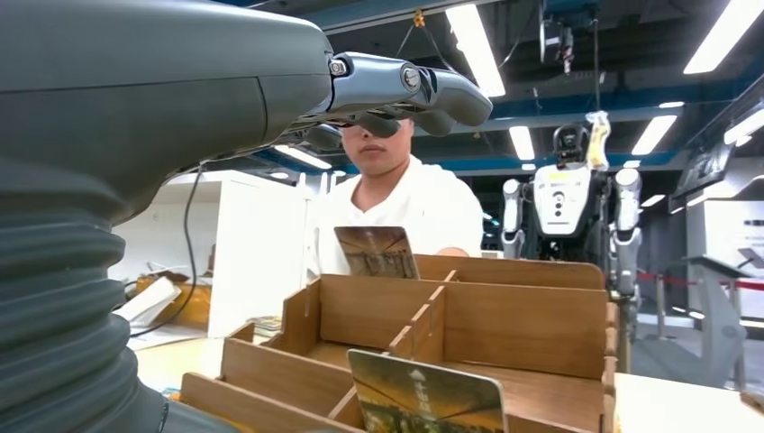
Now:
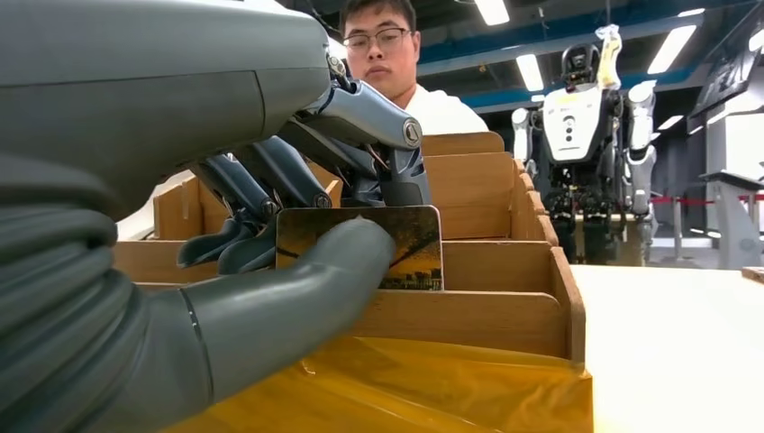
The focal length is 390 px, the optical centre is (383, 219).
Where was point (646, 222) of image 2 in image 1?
[632, 303]
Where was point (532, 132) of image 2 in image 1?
[522, 203]
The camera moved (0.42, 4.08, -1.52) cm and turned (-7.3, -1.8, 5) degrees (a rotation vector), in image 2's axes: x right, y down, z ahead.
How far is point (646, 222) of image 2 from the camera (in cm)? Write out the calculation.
In image 1: (632, 303)
Lens distortion: small
With the camera's turn undone = (632, 303) rotated by (7.3, 1.8, -5) degrees = (650, 231)
Parallax in y = 231 − 222 = 9 px, too small to triangulate
Depth by eye ≈ 171.3 cm
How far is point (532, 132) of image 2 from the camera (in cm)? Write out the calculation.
In image 1: (522, 203)
Lens distortion: small
With the camera's turn undone = (522, 203) rotated by (7.3, 1.8, -5) degrees = (534, 139)
Parallax in y = 139 − 132 = 7 px, too small to triangulate
Depth by eye ≈ 196.0 cm
